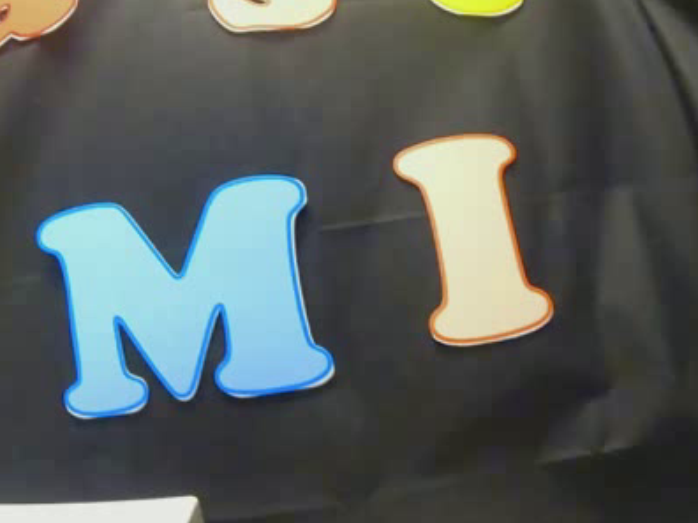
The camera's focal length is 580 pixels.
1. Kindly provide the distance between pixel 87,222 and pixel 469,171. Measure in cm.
About 49.6 centimeters.
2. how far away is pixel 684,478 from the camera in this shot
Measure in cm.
About 62.0 centimeters.
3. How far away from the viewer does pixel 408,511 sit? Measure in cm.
About 63.5 centimeters.
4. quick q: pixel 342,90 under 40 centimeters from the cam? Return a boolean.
False
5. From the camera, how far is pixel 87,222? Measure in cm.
About 65.6 centimeters.
